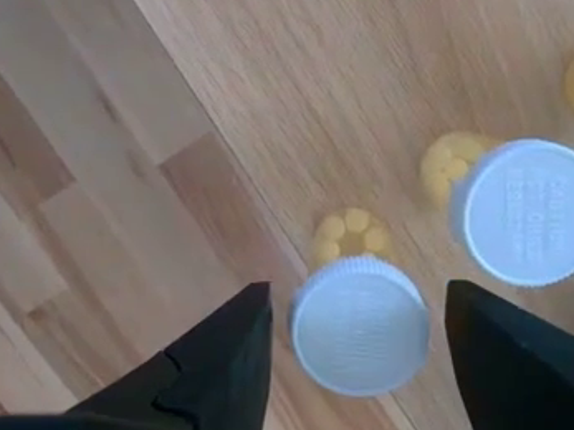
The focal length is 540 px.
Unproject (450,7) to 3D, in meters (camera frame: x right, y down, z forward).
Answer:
(0.044, -0.056, 0.141)

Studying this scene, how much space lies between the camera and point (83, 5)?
0.290 m

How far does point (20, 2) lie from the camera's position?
292 millimetres

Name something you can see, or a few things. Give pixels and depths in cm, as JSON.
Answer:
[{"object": "yellow bottle", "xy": [358, 326], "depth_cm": 10.0}]

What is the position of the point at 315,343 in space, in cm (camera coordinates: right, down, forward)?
(0.6, 2.4, 10.1)

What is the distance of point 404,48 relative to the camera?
0.476 feet

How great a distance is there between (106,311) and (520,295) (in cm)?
24.9

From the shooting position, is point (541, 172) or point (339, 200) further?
point (339, 200)

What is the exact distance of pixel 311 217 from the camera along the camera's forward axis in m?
0.159

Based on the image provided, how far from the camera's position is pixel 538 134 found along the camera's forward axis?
0.481ft

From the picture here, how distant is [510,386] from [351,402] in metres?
0.271

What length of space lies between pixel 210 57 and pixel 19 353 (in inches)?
10.68

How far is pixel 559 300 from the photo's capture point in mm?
158

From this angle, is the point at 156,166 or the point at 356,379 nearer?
the point at 356,379

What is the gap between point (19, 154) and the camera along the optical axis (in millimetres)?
311

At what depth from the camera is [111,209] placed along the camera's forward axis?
31.4 centimetres

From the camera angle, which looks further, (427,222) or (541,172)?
(427,222)

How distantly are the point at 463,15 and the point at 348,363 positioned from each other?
0.322ft
